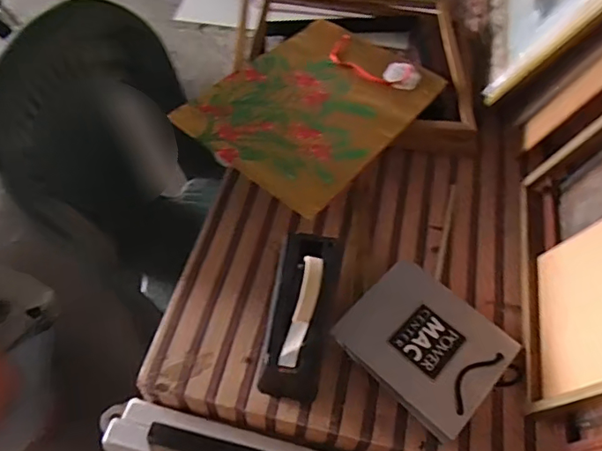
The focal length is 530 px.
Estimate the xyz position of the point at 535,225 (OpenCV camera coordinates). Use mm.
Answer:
(381, -1, 860)

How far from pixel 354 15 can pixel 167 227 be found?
24.62 inches

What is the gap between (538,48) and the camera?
2.898 feet

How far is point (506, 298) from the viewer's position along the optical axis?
2.589 feet

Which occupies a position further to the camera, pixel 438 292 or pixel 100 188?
pixel 100 188

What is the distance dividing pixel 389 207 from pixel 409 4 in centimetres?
51.3

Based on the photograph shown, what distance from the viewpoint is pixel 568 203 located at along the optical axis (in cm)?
83.9

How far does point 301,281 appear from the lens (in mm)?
673

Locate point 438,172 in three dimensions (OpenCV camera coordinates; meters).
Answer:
(0.244, -0.095, 0.941)

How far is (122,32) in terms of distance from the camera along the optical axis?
0.96 m

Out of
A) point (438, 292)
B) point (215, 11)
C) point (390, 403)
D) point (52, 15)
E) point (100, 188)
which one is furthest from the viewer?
point (215, 11)

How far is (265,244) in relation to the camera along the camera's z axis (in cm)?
81.7

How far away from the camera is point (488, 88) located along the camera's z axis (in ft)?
3.24

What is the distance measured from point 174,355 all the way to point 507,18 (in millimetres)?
918

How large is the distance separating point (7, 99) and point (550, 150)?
873 millimetres

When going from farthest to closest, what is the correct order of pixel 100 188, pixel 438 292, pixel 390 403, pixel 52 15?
pixel 100 188, pixel 52 15, pixel 438 292, pixel 390 403

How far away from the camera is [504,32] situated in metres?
1.07

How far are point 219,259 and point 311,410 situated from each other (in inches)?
10.24

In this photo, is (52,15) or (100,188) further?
(100,188)

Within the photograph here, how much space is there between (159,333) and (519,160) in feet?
2.24

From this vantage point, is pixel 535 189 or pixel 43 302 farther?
pixel 43 302

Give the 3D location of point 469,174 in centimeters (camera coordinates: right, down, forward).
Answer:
(29.6, -8.9, 93.1)

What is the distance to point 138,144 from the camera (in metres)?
1.12
